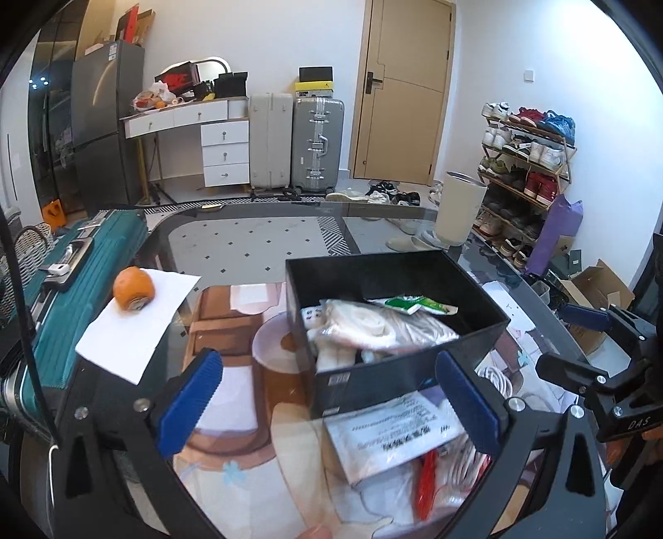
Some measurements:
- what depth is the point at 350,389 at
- Approx. 15.8cm
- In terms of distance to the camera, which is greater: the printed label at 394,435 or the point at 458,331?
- The point at 458,331
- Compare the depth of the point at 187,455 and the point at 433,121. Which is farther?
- The point at 433,121
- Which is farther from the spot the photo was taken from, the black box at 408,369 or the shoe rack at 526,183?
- The shoe rack
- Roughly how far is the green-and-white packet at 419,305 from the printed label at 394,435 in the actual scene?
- Approx. 12.4cm
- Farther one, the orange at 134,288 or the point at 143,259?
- The point at 143,259
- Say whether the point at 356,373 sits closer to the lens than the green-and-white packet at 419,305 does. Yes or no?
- Yes
